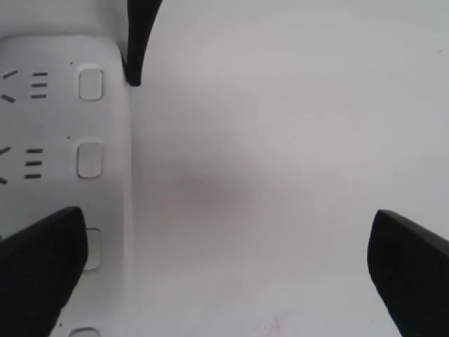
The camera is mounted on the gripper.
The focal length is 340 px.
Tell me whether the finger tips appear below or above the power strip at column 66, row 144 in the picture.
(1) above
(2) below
(2)
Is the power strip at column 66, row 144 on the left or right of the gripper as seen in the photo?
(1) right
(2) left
(2)
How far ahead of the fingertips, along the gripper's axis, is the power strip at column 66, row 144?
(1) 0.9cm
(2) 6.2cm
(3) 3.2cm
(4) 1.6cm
(2)
